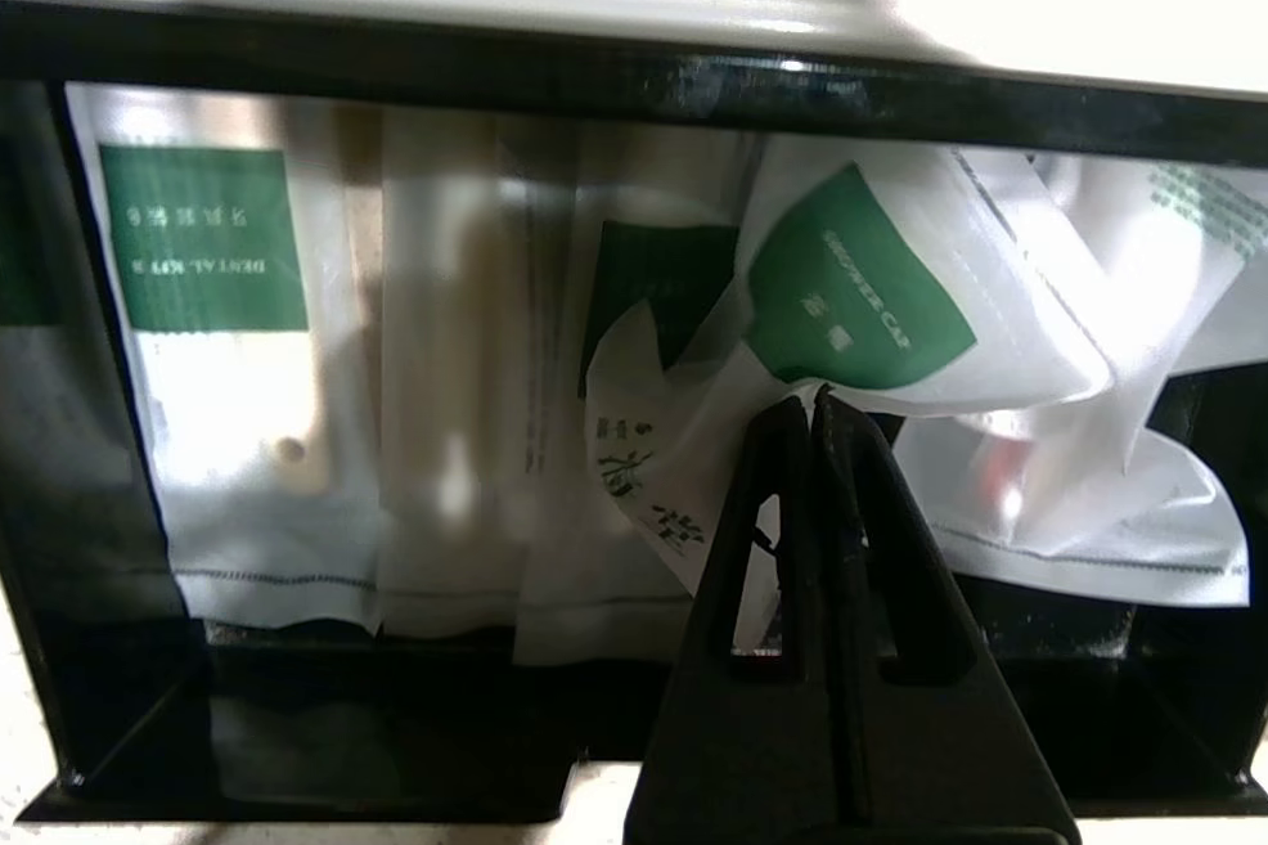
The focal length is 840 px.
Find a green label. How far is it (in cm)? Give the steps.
Position in the image: (858, 320)
Edges: (779, 223), (896, 386)
Span in pixels = √((896 − 779)² + (386 − 223)²) = 201 px
Real span ≈ 2.9 cm
Depth = focal length × real span / span in pixels = 840 × 2.9 / 201 = 12.1 cm
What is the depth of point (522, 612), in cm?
15.8
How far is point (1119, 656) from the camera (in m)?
0.181
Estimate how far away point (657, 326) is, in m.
0.135
